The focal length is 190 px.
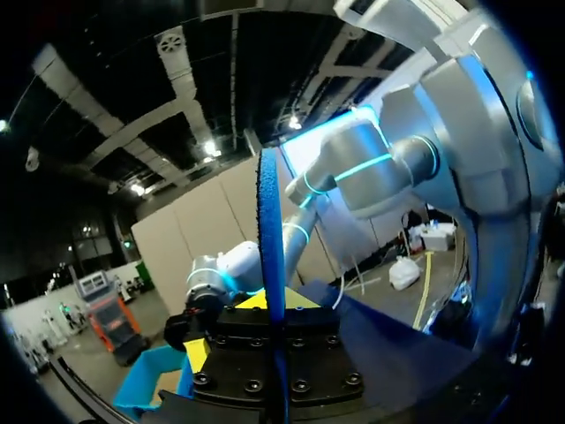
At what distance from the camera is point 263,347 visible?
6.6cm

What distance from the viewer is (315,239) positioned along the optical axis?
218.6 centimetres

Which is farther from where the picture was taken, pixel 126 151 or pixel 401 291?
pixel 126 151

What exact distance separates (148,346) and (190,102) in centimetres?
638.2

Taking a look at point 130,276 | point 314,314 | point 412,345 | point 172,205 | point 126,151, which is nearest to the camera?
point 314,314

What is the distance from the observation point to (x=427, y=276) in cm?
137.7

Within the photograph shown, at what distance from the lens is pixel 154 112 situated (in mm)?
4085

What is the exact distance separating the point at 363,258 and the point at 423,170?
7.454ft

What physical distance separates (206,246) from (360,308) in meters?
2.032

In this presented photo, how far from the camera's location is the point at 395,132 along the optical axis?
425 mm

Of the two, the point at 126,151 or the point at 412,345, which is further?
the point at 126,151

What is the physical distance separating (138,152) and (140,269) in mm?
4641

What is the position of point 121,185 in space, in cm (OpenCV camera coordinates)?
(-713.4, -140.8, 599.6)

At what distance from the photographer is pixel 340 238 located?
7.399 ft

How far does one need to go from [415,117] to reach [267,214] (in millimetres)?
517

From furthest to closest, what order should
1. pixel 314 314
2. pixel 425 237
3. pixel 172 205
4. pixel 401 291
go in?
pixel 172 205 > pixel 425 237 > pixel 401 291 > pixel 314 314

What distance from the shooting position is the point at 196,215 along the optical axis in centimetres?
218.0

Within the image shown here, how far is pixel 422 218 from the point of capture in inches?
83.64

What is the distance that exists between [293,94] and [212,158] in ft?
14.484

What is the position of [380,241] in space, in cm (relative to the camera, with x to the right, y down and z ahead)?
(144.0, 36.1, 240.1)

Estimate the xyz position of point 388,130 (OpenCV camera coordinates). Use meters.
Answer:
(0.321, -0.257, 0.445)

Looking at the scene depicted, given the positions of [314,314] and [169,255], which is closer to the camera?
[314,314]

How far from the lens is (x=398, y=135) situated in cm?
42.1
